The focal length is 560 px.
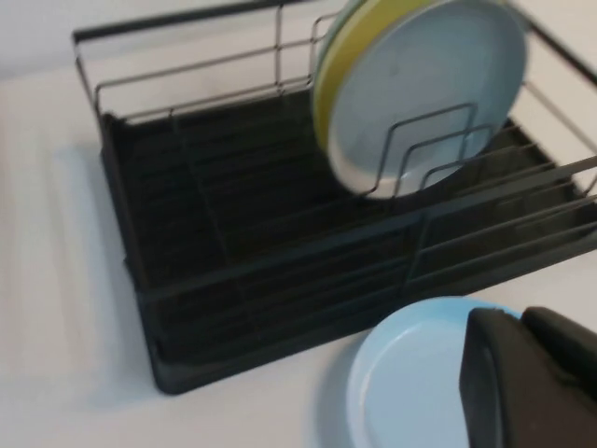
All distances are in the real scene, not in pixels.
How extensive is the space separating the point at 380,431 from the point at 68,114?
0.49 m

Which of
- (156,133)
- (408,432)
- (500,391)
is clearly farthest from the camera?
(156,133)

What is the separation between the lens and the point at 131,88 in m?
0.67

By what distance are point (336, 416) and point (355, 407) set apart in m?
0.02

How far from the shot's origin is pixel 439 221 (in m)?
0.53

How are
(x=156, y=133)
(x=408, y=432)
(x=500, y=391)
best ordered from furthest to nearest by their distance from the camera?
1. (x=156, y=133)
2. (x=408, y=432)
3. (x=500, y=391)

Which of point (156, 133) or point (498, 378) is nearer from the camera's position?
point (498, 378)

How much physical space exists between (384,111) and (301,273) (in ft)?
0.51

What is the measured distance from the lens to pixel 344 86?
1.429 feet

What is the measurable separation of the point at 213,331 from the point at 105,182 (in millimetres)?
233

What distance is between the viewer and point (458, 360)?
1.472 ft

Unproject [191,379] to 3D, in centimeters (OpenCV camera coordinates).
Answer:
(-7.6, 11.1, 42.6)

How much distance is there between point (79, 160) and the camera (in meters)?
0.61

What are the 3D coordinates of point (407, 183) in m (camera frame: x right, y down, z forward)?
(0.108, -0.045, 0.534)

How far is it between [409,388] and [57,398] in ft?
0.89

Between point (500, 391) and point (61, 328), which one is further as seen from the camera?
point (61, 328)

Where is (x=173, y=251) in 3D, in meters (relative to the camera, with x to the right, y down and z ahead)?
(-0.106, 0.018, 0.504)

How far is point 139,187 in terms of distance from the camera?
56.1 cm

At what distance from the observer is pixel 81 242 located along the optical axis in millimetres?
534

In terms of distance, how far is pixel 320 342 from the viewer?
1.497 ft

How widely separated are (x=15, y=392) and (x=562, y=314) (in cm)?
44.0

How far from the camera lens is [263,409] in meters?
0.43

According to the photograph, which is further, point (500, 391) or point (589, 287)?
point (589, 287)
